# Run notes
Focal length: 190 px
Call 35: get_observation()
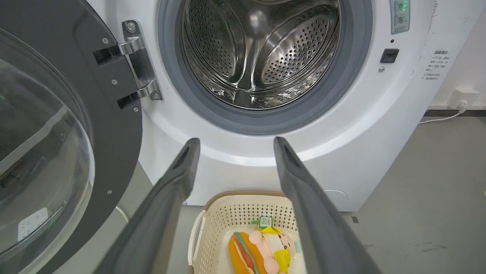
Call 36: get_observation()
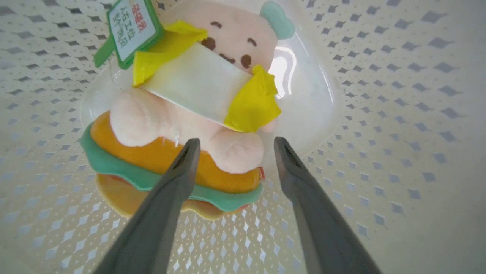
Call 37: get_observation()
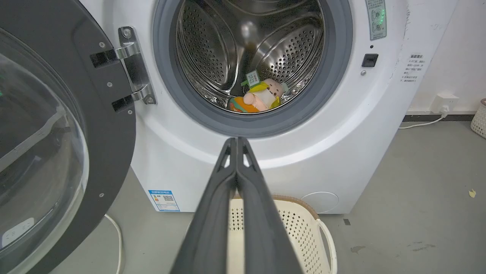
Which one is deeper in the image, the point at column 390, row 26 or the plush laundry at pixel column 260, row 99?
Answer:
plush laundry at pixel column 260, row 99
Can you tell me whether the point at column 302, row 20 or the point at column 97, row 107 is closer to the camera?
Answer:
point at column 97, row 107
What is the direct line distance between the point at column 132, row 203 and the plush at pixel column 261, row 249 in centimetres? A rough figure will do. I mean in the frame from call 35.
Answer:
48
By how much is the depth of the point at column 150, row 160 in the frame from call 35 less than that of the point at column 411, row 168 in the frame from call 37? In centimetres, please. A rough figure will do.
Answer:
25
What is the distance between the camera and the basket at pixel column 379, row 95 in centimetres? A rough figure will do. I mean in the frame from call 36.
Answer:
13
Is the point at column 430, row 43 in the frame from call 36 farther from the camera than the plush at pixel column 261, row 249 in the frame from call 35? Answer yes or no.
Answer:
No
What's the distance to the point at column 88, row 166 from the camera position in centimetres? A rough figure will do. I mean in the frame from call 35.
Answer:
24
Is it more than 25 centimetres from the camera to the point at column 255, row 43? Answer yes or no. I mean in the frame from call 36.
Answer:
No
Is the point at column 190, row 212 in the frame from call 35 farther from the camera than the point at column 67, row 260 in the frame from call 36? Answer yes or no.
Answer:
Yes
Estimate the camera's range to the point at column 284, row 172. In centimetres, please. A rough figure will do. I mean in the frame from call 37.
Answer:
46
